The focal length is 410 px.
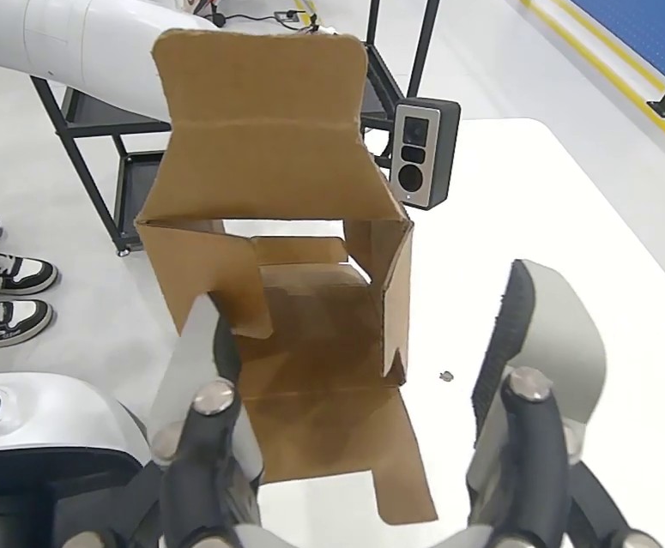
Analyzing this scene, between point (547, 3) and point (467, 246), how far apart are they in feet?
9.212

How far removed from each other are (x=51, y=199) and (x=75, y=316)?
16.33 inches

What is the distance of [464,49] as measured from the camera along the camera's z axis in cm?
206.3

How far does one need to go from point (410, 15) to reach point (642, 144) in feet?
4.494

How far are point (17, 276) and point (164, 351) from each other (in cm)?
37.8

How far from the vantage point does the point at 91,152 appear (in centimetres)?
128.5

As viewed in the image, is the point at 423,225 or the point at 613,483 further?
the point at 423,225

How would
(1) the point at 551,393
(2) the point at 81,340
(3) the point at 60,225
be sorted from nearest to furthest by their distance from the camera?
(1) the point at 551,393, (2) the point at 81,340, (3) the point at 60,225

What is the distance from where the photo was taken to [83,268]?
1.059 m

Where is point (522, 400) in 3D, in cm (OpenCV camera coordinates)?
(3.5, 2.5, 7.6)

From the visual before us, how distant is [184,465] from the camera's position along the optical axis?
0.250 ft

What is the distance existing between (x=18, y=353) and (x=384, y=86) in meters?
1.028

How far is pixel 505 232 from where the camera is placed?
529 mm

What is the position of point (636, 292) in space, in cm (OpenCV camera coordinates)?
(38.1, 2.7, 48.6)

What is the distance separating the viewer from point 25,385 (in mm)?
612

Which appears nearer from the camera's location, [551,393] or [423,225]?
[551,393]

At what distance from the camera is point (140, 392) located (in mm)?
890

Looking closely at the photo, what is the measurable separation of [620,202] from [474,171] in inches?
51.15

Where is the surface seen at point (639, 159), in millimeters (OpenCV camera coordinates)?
(1355, -504, 1680)

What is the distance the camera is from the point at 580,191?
590 mm

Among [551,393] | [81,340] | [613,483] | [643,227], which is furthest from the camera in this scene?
[643,227]

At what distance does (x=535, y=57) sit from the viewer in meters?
2.107

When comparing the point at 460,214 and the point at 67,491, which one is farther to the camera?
the point at 67,491
